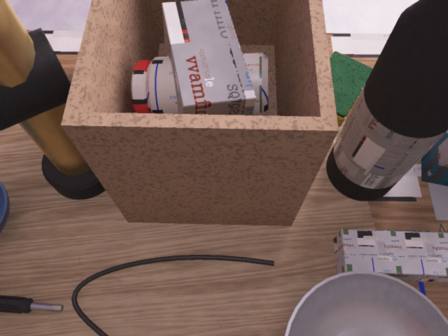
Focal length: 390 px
In the actual world, point (172, 172) is how far from the box @ (206, 59) in millimetres? Reply in plain English.
That's roughly 109 mm.
Report the depth value at the box @ (206, 59). In millimetres, please. Reply in plain English.
Roughly 361 mm from the viewpoint.
Give me the difference in range between point (153, 37) and point (229, 306), the first being farther. In millimetres, please. Reply in plain English.
My estimate is 120 mm.
Which is the more faraway one, point (172, 172) or point (344, 226)? Reply in plain English.
The farther one is point (344, 226).
Check whether the distance from the camera to point (166, 220) is below 300 mm. Reply YES or NO.
NO
